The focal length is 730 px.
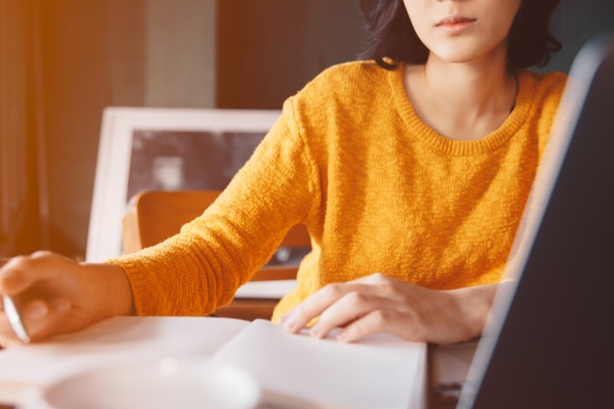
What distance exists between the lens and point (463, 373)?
598mm

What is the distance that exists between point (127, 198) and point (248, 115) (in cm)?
50

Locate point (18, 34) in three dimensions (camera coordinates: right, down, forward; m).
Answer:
(-1.03, -0.60, 2.61)

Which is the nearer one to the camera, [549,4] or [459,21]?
[459,21]

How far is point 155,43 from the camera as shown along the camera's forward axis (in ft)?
8.87

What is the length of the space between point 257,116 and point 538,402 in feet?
7.25

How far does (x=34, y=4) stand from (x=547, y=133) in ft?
7.31

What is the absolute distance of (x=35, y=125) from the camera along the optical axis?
112 inches

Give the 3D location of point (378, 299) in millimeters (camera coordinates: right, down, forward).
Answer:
(66, 88, 673)

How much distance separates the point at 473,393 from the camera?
37 cm

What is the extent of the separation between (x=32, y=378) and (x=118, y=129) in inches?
85.8

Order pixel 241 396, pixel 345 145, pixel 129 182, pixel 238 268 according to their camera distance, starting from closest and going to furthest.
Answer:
pixel 241 396, pixel 238 268, pixel 345 145, pixel 129 182

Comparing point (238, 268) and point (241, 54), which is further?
point (241, 54)

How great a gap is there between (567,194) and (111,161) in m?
2.34

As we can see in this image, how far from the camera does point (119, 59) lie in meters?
2.79

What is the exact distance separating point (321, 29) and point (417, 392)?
2.46 meters

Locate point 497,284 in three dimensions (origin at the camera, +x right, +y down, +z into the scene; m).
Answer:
(0.22, 0.09, 0.83)

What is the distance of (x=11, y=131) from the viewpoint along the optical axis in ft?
8.40

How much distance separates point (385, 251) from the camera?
1.14m

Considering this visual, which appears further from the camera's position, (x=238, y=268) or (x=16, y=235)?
(x=16, y=235)

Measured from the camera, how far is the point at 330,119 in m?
1.15

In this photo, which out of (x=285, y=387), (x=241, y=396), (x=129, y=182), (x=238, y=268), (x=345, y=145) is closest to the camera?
(x=241, y=396)

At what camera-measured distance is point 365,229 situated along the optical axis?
3.80ft
